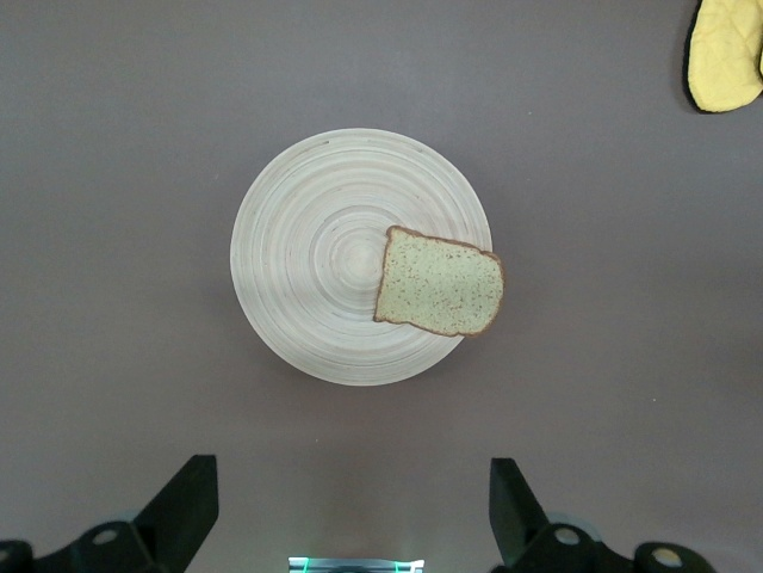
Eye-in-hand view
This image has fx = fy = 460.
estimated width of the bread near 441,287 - 13.9 centimeters
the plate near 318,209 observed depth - 53.9 centimeters
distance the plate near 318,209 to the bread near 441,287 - 16.9 centimeters
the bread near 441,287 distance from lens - 53.2 centimeters
